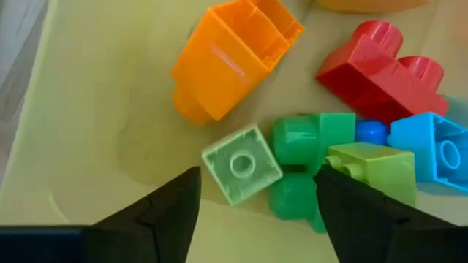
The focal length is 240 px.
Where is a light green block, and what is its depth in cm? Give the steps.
Position in the image: (241, 164)
Opposite edges: (225, 137), (257, 192)
Span in pixels = √((257 - 225)² + (192 - 137)²) = 64 px
Real span ≈ 3.3 cm
Depth = focal length · real span / span in pixels = 240 · 3.3 / 64 = 12.4 cm
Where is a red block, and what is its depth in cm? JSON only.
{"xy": [376, 69], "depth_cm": 11.7}
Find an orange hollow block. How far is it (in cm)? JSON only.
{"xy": [234, 54], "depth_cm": 8.7}
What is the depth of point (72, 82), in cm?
13.2
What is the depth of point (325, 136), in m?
0.117
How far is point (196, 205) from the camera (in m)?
0.095
